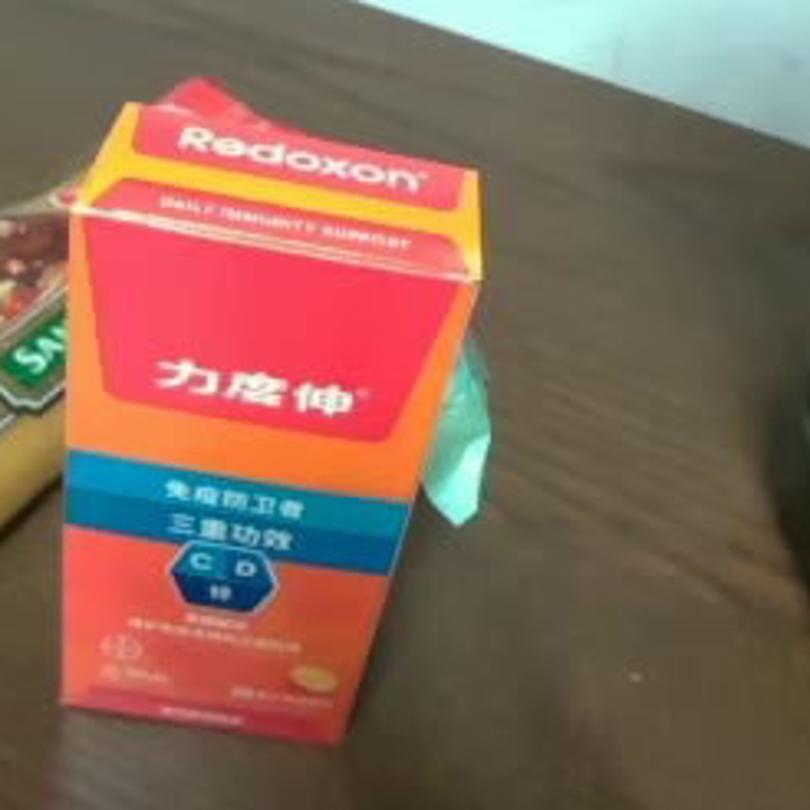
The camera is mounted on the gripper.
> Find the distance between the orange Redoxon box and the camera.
Around 176 mm
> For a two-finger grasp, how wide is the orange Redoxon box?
Around 65 mm
